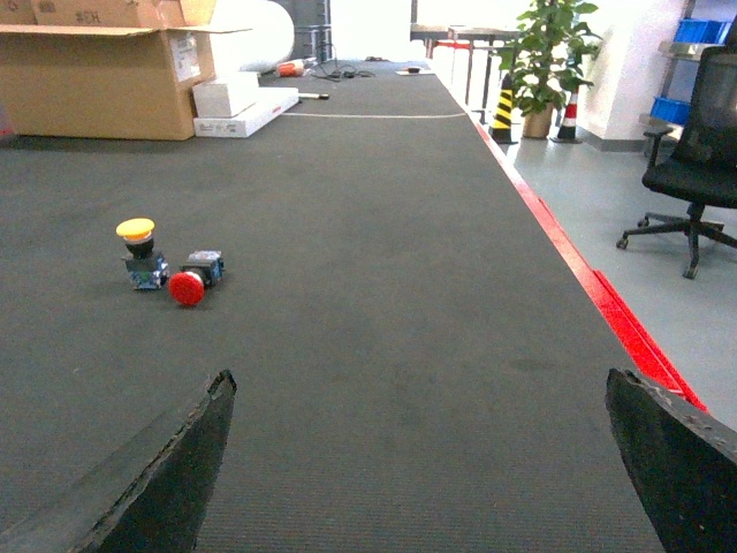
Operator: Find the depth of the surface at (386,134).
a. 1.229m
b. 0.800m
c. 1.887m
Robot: a
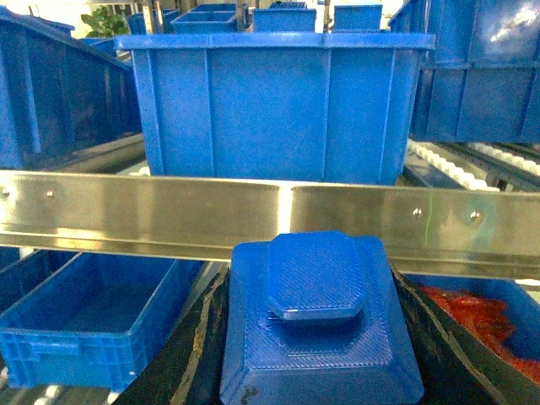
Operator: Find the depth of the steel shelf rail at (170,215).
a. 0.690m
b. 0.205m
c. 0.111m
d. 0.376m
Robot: d
